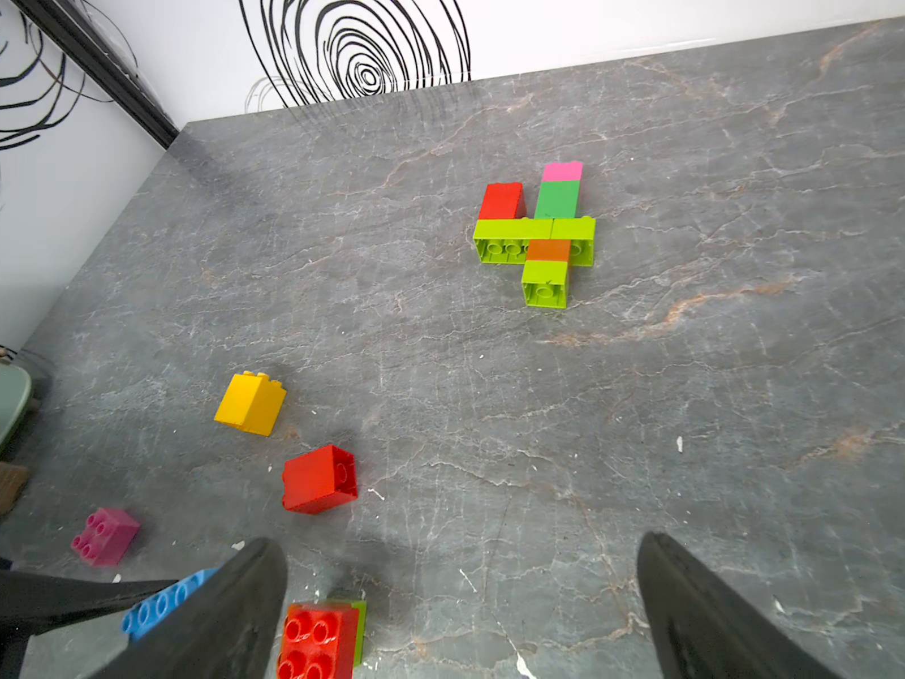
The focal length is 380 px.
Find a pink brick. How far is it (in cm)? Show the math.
Position in the image: (105, 536)
Edges: (86, 523), (127, 550)
Span in the image = sqrt((127 - 86)**2 + (550 - 523)**2) = 49 px
Actual span ~ 3.8 cm
Depth = focal length * actual span / span in the image = 380 * 3.8 / 49 = 29.5 cm
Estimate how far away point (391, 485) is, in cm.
27.7
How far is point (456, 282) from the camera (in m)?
0.341
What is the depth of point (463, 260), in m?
0.351
